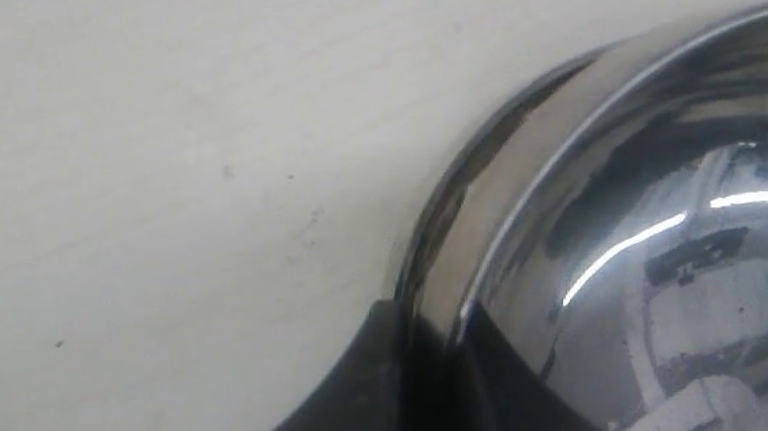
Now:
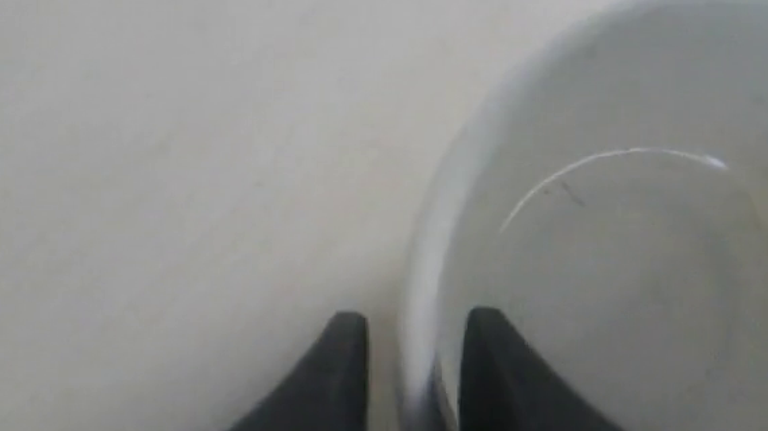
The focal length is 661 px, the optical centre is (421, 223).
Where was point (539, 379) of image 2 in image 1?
on the gripper
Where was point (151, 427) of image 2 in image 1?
out of view
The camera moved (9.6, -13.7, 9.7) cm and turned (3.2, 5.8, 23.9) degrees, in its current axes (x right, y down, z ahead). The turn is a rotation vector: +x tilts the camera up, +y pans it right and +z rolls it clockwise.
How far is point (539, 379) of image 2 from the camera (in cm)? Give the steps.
Match in image 1: it moves with the camera, so can't triangulate
Estimated depth ≈ 9.2 cm
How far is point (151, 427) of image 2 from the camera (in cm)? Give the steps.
Match in image 1: out of view, so can't triangulate
Estimated depth ≈ 13.2 cm
